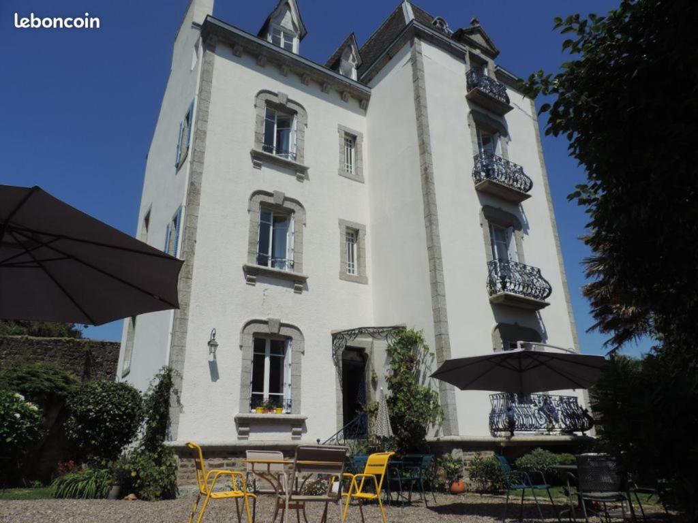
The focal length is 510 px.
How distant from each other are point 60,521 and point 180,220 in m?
6.45

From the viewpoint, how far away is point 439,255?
11.7m

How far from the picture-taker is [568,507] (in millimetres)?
7758

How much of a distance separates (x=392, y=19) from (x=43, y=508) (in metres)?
16.5

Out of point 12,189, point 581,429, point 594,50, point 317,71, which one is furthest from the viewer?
point 317,71

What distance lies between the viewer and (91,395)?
32.2ft

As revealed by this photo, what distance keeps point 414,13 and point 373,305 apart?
10.1 m

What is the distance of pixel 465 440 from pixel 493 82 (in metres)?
10.6

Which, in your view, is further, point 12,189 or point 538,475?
point 538,475

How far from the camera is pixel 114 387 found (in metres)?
10.0

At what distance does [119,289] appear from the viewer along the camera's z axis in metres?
4.38

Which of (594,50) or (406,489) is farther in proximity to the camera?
(406,489)

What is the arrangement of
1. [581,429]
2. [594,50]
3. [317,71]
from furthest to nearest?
[317,71] > [581,429] > [594,50]

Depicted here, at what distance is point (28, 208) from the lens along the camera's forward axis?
345cm

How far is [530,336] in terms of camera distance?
1268cm

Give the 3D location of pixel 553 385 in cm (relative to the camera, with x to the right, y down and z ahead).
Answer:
(338, 205, 840)

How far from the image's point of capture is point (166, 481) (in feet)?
29.1

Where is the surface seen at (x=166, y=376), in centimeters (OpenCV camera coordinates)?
(-344, 216, 955)

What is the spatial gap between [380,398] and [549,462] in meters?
3.51

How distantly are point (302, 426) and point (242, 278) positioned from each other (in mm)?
3424

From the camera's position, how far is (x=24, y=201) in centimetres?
337

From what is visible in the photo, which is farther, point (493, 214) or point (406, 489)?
point (493, 214)

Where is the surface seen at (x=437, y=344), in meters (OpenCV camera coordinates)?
(1.92, 1.80, 10.93)
